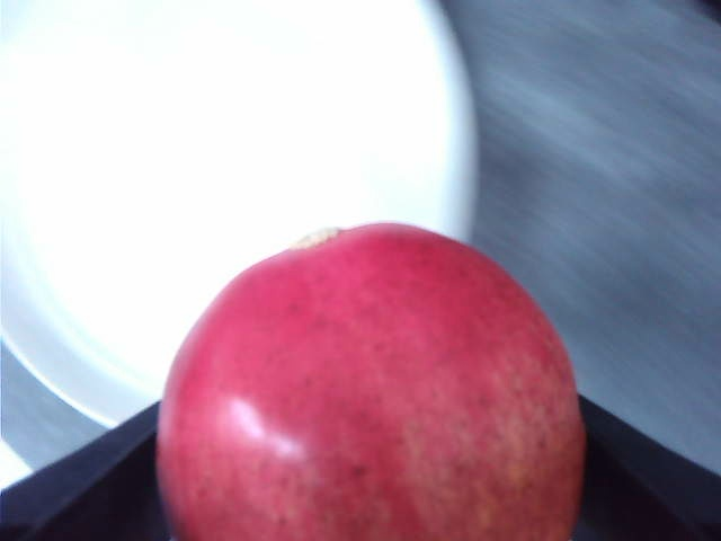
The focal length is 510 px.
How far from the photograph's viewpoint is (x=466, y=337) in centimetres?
7.3

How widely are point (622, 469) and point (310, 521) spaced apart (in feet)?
0.16

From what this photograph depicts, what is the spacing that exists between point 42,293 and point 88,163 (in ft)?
0.19

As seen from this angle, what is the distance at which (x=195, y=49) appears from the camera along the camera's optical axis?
201 millimetres

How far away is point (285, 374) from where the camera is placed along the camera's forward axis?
70 mm

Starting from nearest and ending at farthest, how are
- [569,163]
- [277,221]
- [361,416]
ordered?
1. [361,416]
2. [569,163]
3. [277,221]

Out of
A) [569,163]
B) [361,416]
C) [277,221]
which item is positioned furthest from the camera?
[277,221]

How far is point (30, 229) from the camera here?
213 mm

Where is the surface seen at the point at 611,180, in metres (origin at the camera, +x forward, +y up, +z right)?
(0.173, 0.030, 0.081)

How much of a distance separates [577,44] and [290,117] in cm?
10.4

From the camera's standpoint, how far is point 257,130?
19.7 cm

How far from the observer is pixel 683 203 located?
0.17 meters

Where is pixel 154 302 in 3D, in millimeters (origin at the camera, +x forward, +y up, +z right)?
(209, -14, -88)

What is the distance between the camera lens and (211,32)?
19.9 cm

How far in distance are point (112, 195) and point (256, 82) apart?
0.08 m

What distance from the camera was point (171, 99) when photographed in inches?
8.01

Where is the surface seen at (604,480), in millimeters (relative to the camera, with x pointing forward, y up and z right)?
(81, -34, 37)

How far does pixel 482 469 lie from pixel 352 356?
23mm

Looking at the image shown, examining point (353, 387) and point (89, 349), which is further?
point (89, 349)

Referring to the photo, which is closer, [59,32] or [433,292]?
[433,292]

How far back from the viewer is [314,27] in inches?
7.44

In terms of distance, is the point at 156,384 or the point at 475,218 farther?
the point at 156,384

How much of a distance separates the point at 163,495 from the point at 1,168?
0.19 m
